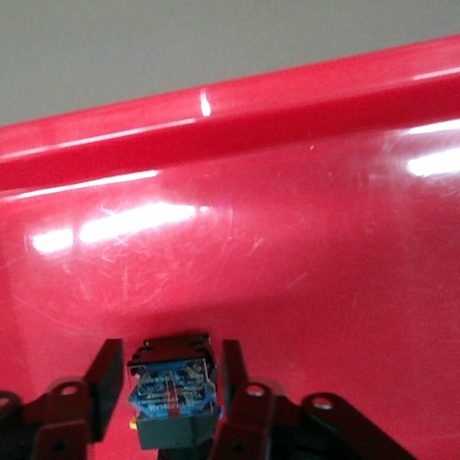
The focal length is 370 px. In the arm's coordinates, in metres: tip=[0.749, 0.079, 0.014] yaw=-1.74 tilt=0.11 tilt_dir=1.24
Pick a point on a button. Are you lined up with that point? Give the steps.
Button: at (173, 388)
Going straight down, the gripper lands at: (171, 374)
Error right in the picture ≈ 0.004 m
Error up in the picture ≈ 0.002 m
Picture right, in the arm's axes = (cos(yaw), sin(yaw)) = (cos(-1.74), sin(-1.74)) = (-0.168, -0.986)
Picture up, in the arm's axes = (-sin(yaw), cos(yaw)) = (0.986, -0.168)
Move = error right × picture right + error up × picture up = 0.004 × (-0.168, -0.986) + 0.002 × (0.986, -0.168) = (0.001, -0.004) m
Target = tip + move = (0.749, 0.079) + (0.001, -0.004) = (0.750, 0.075) m
Distance to move = √(0.001² + (-0.004)²) = 0.004 m
Lined up (within 0.02 m)? 0.004 < 0.02, so yes
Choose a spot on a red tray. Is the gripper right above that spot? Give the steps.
Red tray: at (268, 241)
Going straight down, the gripper lands at: (171, 374)
Error right in the picture ≈ 0.044 m
Error up in the picture ≈ 0.058 m
Picture right, in the arm's axes = (cos(yaw), sin(yaw)) = (cos(-1.74), sin(-1.74)) = (-0.168, -0.986)
Picture up, in the arm's axes = (-sin(yaw), cos(yaw)) = (0.986, -0.168)
Move = error right × picture right + error up × picture up = 0.044 × (-0.168, -0.986) + 0.058 × (0.986, -0.168) = (0.050, -0.053) m
Target = tip + move = (0.749, 0.079) + (0.050, -0.053) = (0.799, 0.026) m
Distance to move = √(0.050² + (-0.053)²) = 0.073 m
Lined up (within 0.02 m)? 0.073 ≥ 0.02, so no
